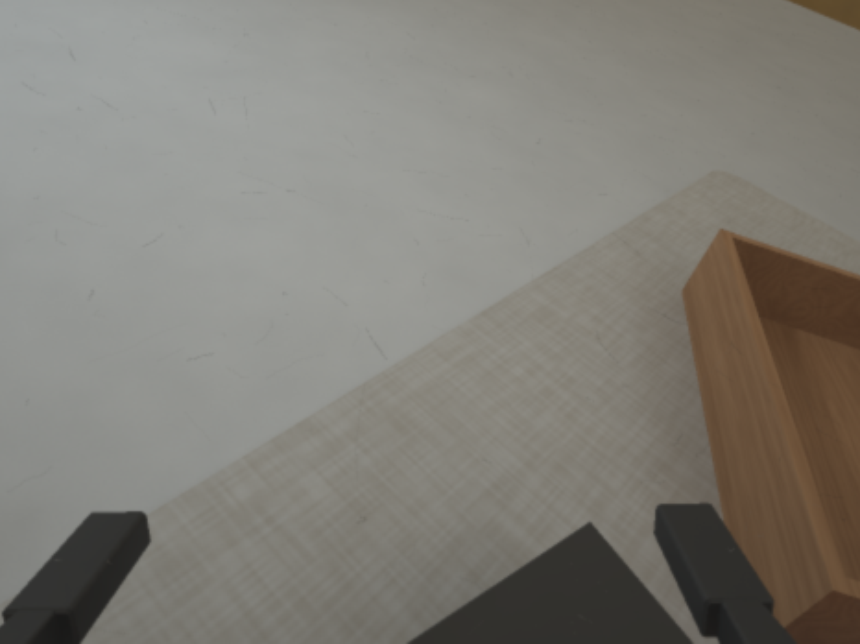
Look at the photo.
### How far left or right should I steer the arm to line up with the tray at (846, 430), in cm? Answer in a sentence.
The lateral move that lines the hand up with the tray is 16.5 centimetres right.

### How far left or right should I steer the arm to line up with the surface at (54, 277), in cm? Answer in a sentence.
The lateral move that lines the hand up with the surface at (54, 277) is 12.4 centimetres left.

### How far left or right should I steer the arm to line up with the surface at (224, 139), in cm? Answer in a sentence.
The lateral move that lines the hand up with the surface at (224, 139) is 10.2 centimetres left.

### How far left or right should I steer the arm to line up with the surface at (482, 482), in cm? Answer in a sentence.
The lateral move that lines the hand up with the surface at (482, 482) is 1.8 centimetres right.

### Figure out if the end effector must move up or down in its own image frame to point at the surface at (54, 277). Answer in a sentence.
For the jaws to point directly at the surface at (54, 277), the camera frame direction is up.

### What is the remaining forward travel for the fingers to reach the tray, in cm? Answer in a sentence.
The remaining forward travel before the fingers are even with the tray is 12.6 centimetres.

